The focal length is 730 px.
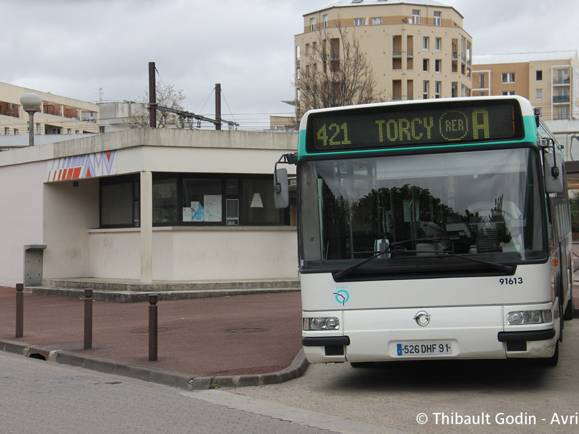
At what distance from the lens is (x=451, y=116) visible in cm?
746

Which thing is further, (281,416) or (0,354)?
(0,354)

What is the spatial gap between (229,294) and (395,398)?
39.8ft

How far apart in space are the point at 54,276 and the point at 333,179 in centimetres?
1664

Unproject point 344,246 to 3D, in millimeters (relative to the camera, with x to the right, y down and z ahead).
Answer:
(555, 302, 7381)

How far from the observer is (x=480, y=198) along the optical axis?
7146 mm

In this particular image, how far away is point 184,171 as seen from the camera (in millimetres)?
19415

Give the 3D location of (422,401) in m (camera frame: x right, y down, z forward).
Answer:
(1.31, 1.82, 7.19)

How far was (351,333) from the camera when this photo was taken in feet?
23.9

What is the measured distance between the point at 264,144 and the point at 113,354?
10457 millimetres

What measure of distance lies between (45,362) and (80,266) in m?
12.5

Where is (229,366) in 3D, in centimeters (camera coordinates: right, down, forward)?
(-74, 186, 913)

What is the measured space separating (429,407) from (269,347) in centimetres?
415

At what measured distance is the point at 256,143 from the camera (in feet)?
65.1

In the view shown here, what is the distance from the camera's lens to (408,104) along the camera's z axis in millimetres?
7568

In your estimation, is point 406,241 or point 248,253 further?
point 248,253

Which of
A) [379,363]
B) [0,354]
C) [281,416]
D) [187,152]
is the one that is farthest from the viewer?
[187,152]

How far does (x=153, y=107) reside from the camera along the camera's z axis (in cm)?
2487

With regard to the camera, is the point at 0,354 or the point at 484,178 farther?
the point at 0,354

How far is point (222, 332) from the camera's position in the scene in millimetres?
12485

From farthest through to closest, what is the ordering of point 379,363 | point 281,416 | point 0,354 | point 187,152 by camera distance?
point 187,152 → point 0,354 → point 379,363 → point 281,416

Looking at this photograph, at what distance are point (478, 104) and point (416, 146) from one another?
29.9 inches

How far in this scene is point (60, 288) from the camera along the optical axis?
2128 cm
